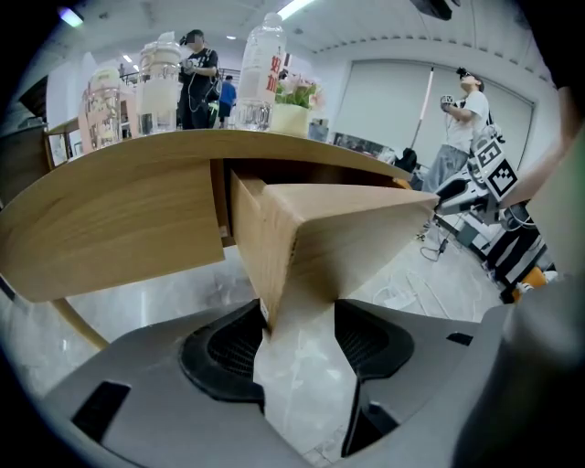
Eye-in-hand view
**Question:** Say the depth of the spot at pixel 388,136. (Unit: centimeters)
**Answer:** 192.4

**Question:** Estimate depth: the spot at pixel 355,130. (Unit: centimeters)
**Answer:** 231.3

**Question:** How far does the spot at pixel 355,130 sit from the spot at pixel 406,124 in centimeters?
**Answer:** 100.8

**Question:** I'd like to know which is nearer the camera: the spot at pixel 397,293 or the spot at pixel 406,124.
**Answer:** spot at pixel 397,293

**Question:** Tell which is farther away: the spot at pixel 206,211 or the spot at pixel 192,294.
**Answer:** spot at pixel 192,294

